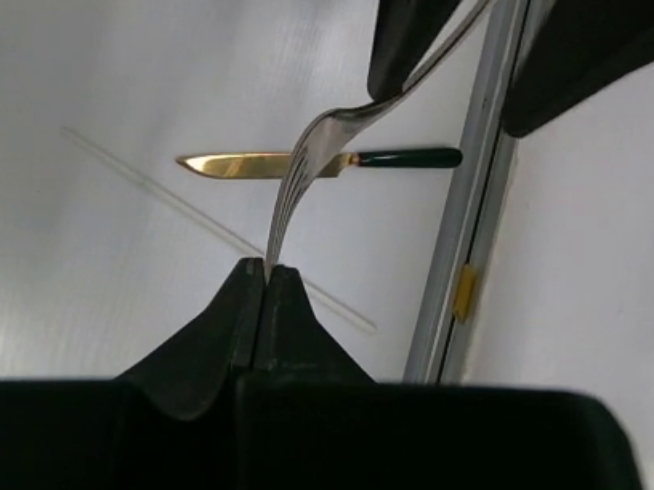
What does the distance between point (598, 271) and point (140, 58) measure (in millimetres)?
390

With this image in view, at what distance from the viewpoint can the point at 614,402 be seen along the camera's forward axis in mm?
550

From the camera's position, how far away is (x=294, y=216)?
39.1 cm

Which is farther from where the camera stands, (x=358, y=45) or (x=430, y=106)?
(x=430, y=106)

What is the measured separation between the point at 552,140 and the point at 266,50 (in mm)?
234

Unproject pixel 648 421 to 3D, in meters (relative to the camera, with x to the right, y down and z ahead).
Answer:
(0.282, 0.155, 0.576)

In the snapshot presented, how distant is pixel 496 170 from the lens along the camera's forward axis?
45.8 cm

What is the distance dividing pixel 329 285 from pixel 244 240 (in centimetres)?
6.7

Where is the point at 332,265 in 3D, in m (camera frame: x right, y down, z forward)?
(0.003, 0.013, 0.408)

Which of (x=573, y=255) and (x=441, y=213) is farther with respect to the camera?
(x=573, y=255)

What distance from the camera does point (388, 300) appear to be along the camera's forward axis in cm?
43.3

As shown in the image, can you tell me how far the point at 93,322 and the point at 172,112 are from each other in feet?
0.407

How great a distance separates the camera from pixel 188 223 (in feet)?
1.178

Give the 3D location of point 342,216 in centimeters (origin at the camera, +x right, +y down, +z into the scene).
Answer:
(0.9, -1.8, 40.7)

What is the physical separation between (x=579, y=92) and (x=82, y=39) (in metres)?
0.254

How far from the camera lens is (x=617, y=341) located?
1.780 ft

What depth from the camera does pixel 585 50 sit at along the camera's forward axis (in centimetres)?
16.6

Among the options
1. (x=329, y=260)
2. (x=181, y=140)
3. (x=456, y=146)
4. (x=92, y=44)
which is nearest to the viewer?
(x=92, y=44)

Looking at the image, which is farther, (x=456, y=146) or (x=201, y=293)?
(x=456, y=146)

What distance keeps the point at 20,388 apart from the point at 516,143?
0.460 m

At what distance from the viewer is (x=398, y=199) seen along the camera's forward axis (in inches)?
16.76

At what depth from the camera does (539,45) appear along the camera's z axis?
0.187 meters

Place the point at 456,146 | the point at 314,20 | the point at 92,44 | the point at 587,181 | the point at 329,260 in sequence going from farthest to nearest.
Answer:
the point at 587,181, the point at 456,146, the point at 329,260, the point at 314,20, the point at 92,44
